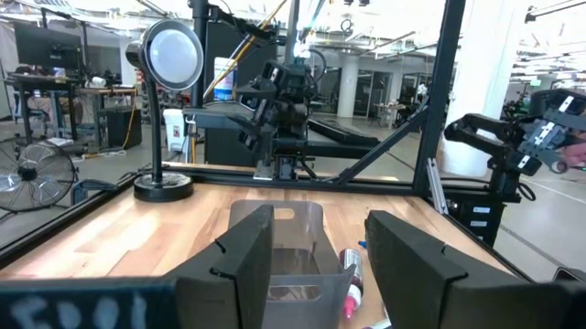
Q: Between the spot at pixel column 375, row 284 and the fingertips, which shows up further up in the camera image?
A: the fingertips
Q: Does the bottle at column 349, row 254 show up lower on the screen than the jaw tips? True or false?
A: true
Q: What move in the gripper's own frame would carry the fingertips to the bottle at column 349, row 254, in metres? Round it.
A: right by 0.05 meters / down by 0.16 meters / forward by 0.19 meters
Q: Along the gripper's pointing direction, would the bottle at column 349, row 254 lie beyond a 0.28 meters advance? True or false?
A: false
